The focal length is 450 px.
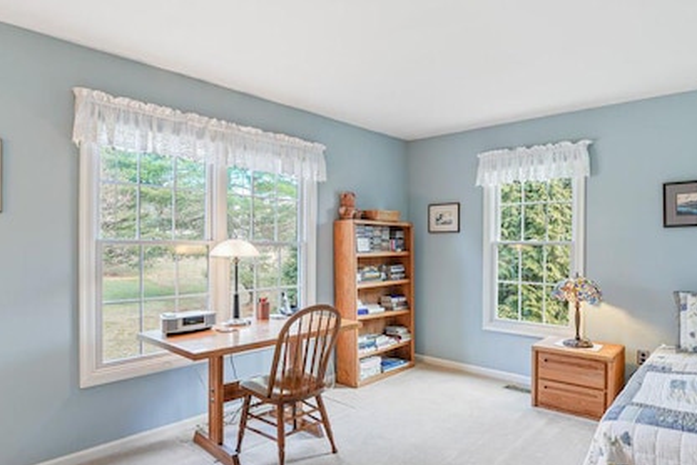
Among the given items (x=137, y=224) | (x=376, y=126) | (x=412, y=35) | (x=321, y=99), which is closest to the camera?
(x=412, y=35)

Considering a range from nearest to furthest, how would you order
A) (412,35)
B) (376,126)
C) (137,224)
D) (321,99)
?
(412,35), (137,224), (321,99), (376,126)

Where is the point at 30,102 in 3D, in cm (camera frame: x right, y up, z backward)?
(-176, 72, -273)

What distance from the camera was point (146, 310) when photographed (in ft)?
10.3

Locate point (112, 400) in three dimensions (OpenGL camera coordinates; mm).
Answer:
(-1467, -1064, -2959)

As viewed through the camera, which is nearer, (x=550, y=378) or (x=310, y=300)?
(x=550, y=378)

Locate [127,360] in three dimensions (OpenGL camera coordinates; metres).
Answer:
(-1.41, -0.83, -3.03)

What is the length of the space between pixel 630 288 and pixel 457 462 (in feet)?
6.88

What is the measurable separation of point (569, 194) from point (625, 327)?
123 centimetres

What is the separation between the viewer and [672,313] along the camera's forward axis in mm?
3299

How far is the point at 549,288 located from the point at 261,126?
9.62ft

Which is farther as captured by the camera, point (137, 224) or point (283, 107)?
point (283, 107)

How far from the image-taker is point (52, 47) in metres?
2.81

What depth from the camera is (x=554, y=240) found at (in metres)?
4.01

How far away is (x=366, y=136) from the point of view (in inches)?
186

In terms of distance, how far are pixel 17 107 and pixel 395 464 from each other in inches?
116

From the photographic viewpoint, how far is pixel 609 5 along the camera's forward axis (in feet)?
7.10

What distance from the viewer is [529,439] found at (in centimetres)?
291

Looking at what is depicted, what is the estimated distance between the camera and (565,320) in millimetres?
3928

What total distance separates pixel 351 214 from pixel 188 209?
1542 mm

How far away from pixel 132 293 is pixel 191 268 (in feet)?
1.36

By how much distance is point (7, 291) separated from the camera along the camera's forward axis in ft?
8.62

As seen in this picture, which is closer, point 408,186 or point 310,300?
point 310,300
